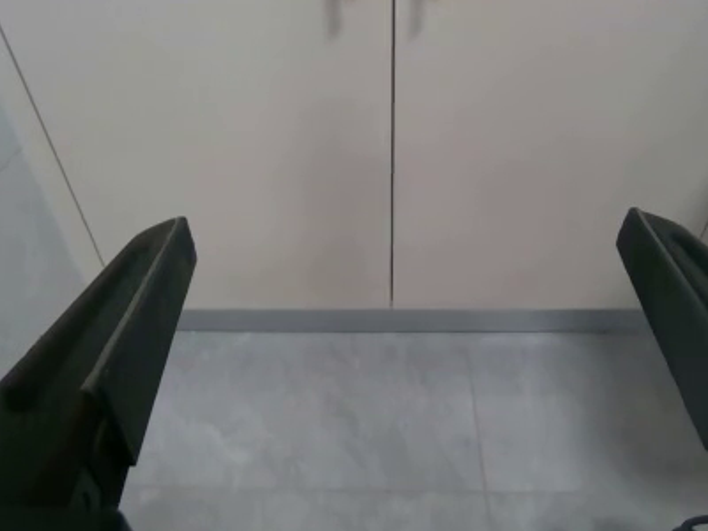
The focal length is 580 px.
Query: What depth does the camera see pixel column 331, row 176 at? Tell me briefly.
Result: Roughly 72.2cm.
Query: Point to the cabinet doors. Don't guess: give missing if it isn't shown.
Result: column 386, row 110
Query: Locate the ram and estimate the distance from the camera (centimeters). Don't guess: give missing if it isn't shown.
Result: missing
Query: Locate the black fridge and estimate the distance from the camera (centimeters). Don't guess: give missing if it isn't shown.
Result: missing
